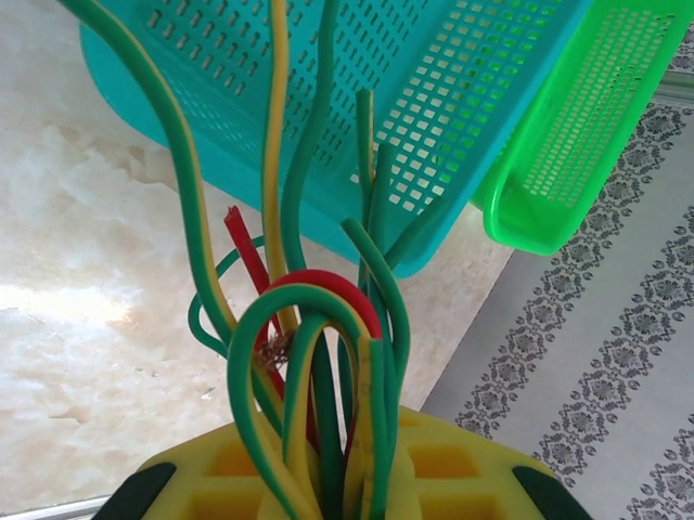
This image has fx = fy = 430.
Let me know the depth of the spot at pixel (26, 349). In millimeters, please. 263 mm.
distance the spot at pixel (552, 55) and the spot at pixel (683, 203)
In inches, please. 20 in.
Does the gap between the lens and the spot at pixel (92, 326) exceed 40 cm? No.
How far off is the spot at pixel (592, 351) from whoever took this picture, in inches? 27 in.
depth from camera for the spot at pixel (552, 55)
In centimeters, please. 31 cm.
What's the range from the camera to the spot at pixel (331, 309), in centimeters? 6 cm.
